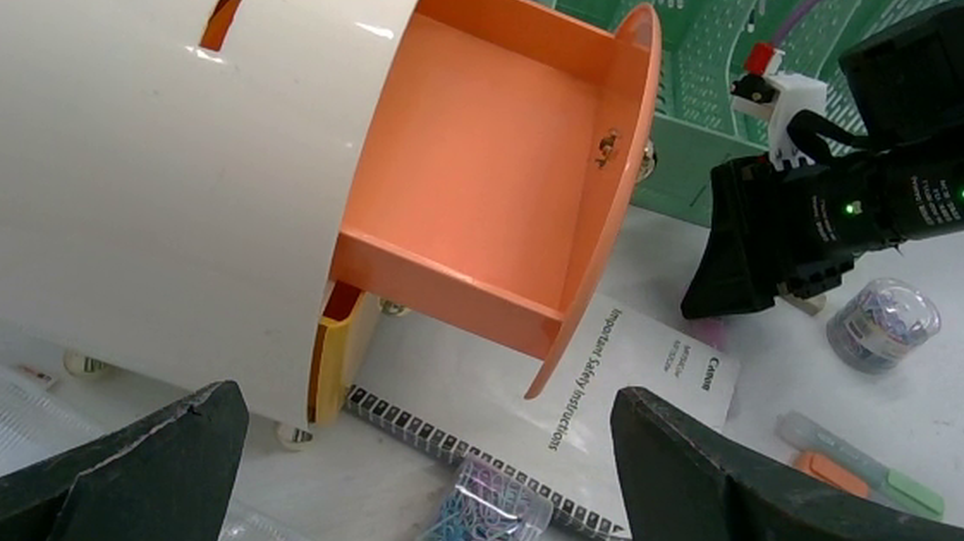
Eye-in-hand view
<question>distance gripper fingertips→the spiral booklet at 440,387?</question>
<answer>Around 27.5 cm.</answer>
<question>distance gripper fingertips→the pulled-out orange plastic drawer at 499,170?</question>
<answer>Around 16.5 cm.</answer>
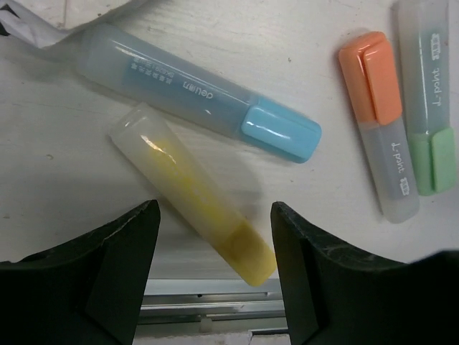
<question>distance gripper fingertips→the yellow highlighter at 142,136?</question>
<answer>Around 5.1 cm.</answer>
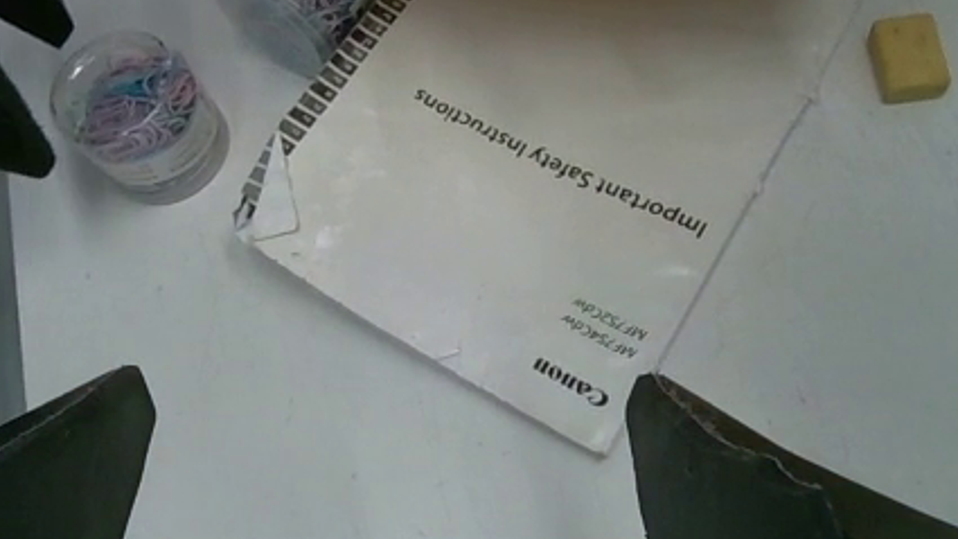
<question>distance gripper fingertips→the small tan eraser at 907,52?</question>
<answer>Around 29.1 cm.</answer>
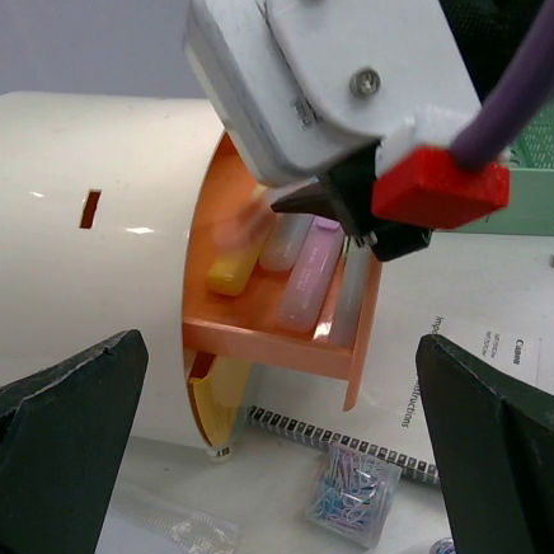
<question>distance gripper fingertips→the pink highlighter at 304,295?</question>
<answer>Around 12.7 cm.</answer>
